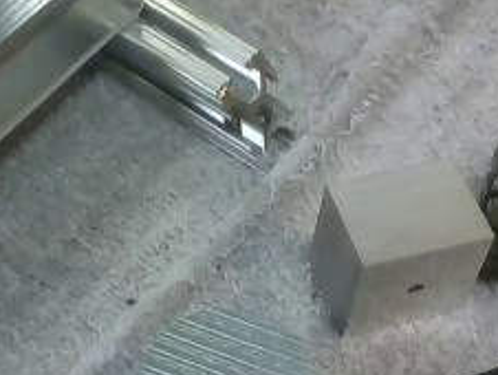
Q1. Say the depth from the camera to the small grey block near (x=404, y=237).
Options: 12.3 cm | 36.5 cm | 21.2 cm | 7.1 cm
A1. 36.5 cm

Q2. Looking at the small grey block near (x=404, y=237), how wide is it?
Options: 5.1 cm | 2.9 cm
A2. 5.1 cm

